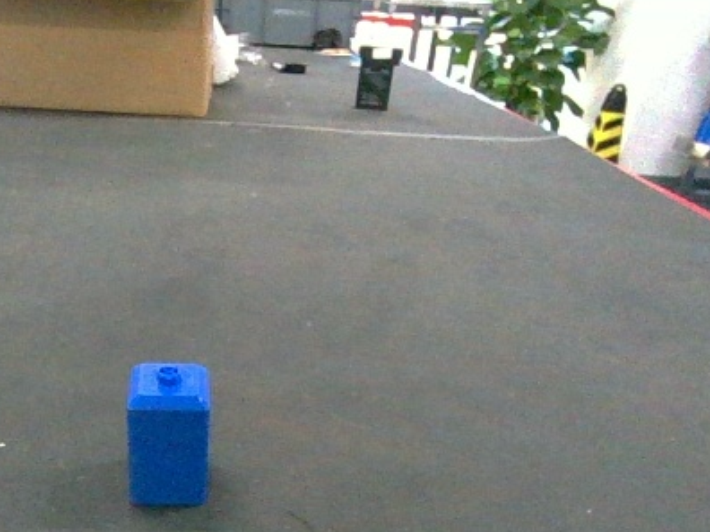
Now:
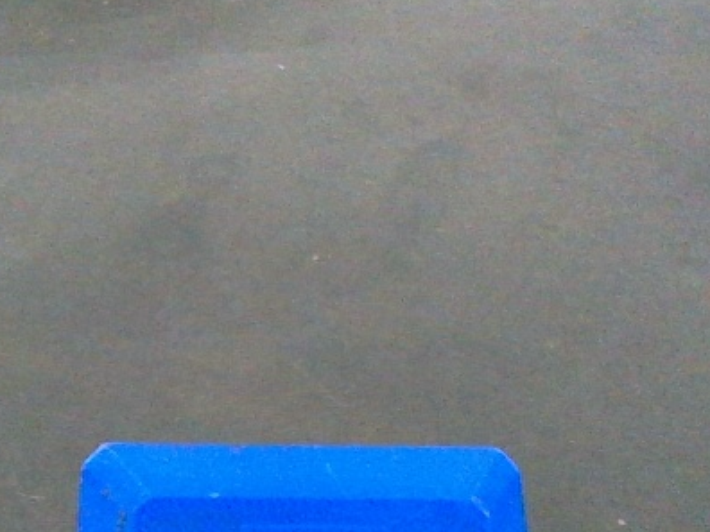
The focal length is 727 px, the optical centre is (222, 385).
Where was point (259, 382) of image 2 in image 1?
[275, 404]
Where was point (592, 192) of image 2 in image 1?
[524, 300]
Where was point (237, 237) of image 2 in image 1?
[237, 305]
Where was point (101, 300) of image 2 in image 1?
[121, 339]
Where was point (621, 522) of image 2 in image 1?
[589, 511]
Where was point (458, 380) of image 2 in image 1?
[442, 413]
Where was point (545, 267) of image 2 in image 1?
[498, 344]
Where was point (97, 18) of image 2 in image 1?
[83, 144]
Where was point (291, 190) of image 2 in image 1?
[278, 278]
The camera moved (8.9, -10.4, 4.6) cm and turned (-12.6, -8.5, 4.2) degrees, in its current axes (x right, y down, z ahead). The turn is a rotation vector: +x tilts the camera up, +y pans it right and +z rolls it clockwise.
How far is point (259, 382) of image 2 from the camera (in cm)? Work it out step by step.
Match in image 1: (275, 404)
Lens distortion: small
With the camera's turn undone = (275, 404) rotated by (12.6, 8.5, -4.2) degrees = (383, 233)
Shift in y = 233 - 382 = -149 px
Pixels from centre = 233 - 385 = -152 px
Depth = (focal length * move down - pixels from centre * move ahead) / shift = (727 * (-10.4) - (-152) * 4.6) / (-149) = (-7560.8 - (-699.2)) / (-149) = -6861.6 / (-149) = 46.1 cm
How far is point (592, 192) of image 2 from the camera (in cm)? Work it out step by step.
Match in image 1: (524, 300)
Lens distortion: small
With the camera's turn undone = (524, 300) rotated by (12.6, 8.5, -4.2) degrees = (668, 87)
Shift in y = 87 - 192 = -105 px
Pixels from centre = 87 - 385 = -298 px
Depth = (focal length * move down - pixels from centre * move ahead) / shift = (727 * (-10.4) - (-298) * 4.6) / (-105) = (-7560.8 - (-1370.8)) / (-105) = -6190 / (-105) = 59.0 cm
